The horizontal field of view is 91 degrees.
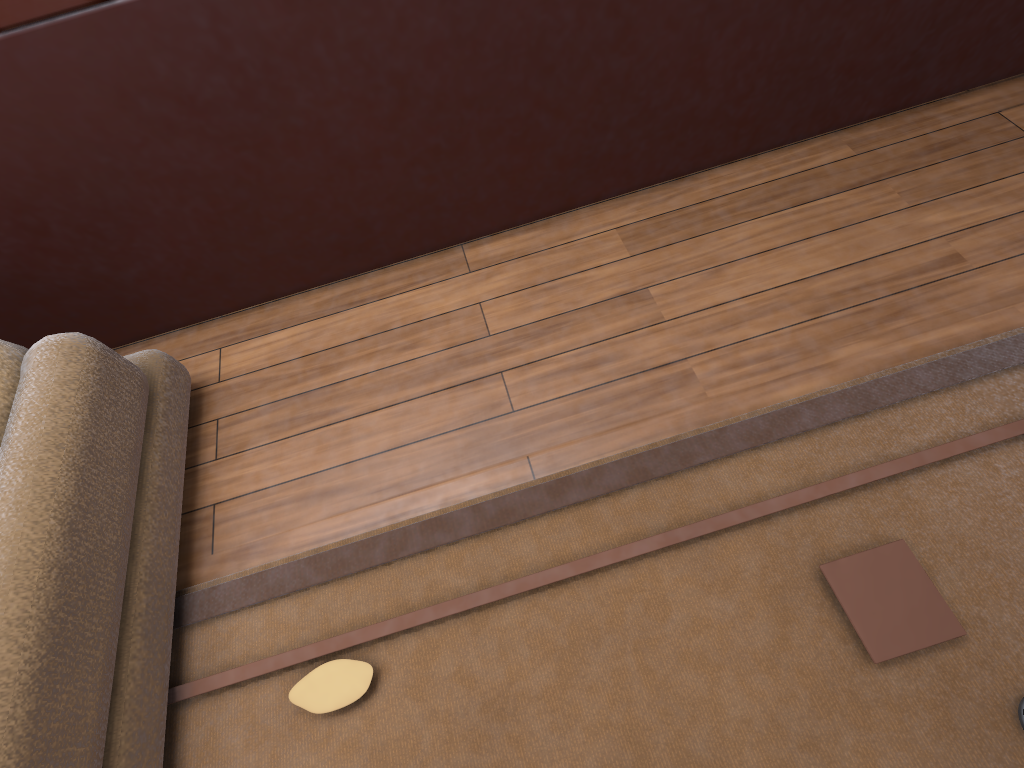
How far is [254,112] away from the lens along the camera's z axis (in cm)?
115.9

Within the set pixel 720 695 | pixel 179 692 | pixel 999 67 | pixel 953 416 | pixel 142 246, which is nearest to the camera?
pixel 720 695

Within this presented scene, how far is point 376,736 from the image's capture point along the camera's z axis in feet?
3.24

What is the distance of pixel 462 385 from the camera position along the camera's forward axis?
138.6cm

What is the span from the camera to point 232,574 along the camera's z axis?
3.899 feet

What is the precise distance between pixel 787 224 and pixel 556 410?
36.32 inches

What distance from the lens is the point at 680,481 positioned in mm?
1153

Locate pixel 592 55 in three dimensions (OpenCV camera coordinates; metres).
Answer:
(0.202, -0.823, 1.256)

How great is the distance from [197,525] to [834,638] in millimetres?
1469

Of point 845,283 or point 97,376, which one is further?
point 845,283

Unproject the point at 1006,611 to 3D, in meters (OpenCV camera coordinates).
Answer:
(0.937, 0.431, 0.950)

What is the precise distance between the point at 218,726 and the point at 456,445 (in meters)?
0.76

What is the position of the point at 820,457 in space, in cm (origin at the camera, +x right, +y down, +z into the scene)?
(70.0, 16.7, 113.7)

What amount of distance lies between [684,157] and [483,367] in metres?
0.94

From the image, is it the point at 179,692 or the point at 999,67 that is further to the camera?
the point at 999,67

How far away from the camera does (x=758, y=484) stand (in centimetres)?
112.6

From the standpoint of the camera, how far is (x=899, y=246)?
4.649 ft

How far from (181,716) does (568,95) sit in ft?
5.61

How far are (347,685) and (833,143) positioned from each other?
2.07m

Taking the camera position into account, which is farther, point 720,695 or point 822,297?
point 822,297

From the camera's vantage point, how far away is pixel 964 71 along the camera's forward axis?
161.2 cm

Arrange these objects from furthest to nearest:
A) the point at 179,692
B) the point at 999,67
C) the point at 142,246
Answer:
the point at 999,67
the point at 142,246
the point at 179,692

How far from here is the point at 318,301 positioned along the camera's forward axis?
1615 mm
